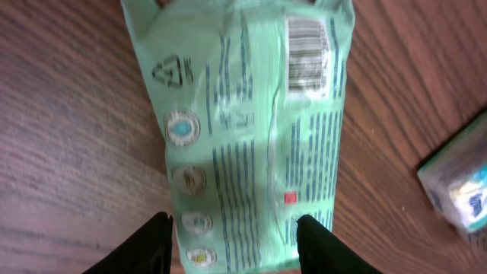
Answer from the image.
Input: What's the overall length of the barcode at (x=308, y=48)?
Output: close to 25 mm
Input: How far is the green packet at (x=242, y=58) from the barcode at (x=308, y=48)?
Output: Straight line: 23 mm.
